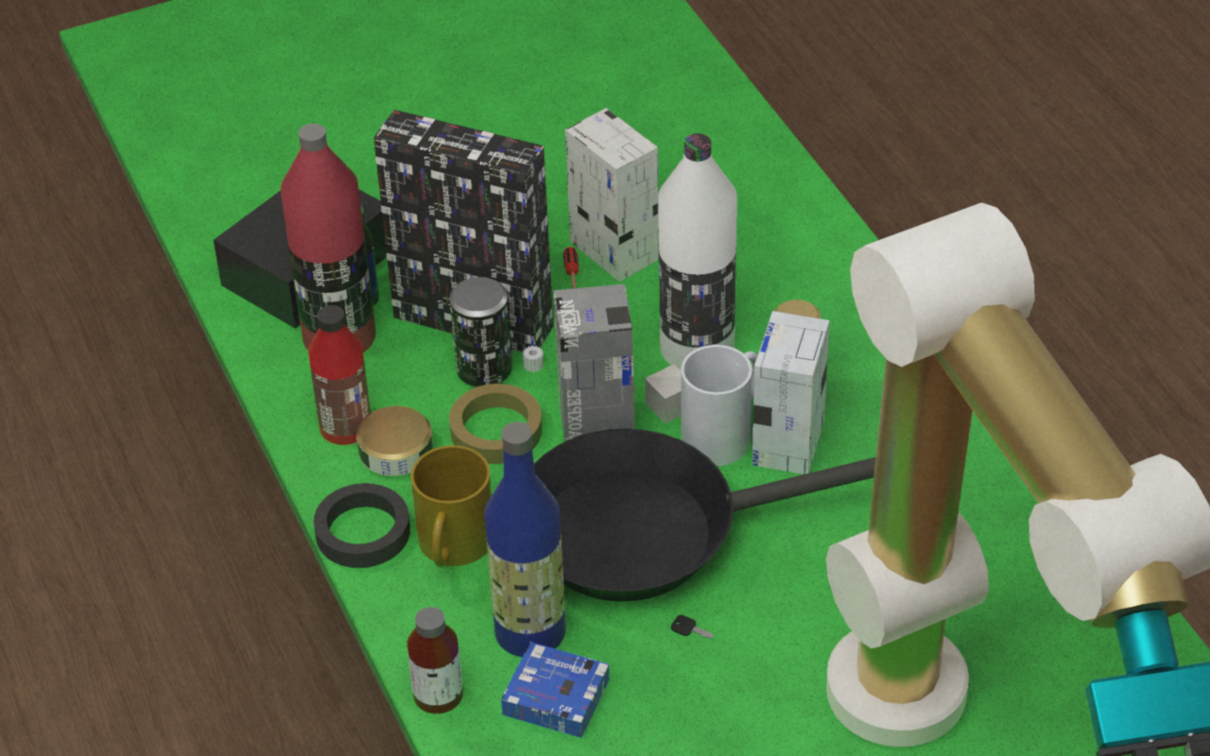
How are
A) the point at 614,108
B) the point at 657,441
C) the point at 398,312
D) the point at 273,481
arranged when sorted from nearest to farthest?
the point at 657,441
the point at 398,312
the point at 614,108
the point at 273,481

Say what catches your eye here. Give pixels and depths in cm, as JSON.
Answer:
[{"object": "box", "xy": [555, 690], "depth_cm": 261.9}, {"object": "key", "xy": [687, 627], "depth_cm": 270.7}]

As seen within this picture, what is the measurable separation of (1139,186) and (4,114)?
2057 mm

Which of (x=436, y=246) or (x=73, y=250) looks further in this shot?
(x=73, y=250)

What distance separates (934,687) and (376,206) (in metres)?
0.95

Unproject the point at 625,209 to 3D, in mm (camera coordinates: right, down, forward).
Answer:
(24, -200, 3028)

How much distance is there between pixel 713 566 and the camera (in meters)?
2.77

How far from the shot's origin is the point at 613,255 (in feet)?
10.10

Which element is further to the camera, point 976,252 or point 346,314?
point 346,314

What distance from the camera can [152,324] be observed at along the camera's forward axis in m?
4.28

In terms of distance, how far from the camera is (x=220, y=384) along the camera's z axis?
417.1cm

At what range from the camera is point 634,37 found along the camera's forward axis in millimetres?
3449

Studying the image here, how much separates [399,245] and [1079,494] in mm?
1052

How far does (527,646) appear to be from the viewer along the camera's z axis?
2.66 m

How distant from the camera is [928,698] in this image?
2590 millimetres

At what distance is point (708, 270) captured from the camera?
9.432 feet

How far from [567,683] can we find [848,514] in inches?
15.72

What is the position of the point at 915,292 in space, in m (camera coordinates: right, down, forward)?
(0.262, -0.072, 2.155)
